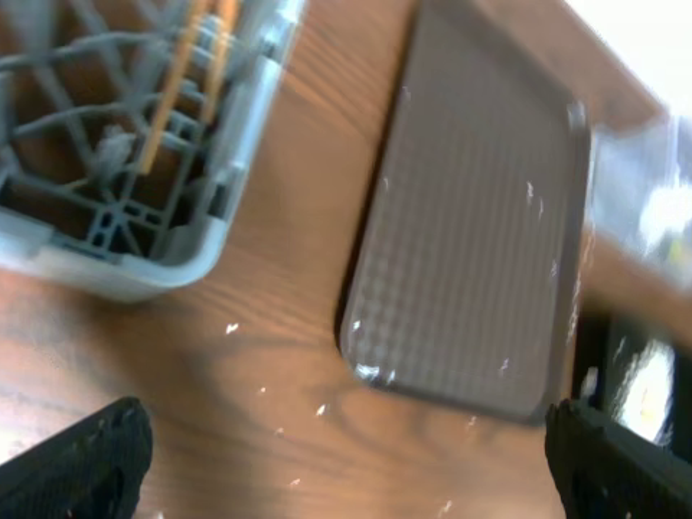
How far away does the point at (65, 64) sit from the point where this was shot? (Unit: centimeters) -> About 28.0cm.
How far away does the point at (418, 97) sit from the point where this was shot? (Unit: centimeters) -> About 45.2cm.
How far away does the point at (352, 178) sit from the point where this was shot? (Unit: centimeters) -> About 40.1cm.
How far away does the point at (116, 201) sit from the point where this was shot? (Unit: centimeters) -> About 28.2cm.
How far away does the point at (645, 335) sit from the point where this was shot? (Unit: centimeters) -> About 64.5cm.
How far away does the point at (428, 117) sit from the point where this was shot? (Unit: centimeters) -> About 45.7cm.
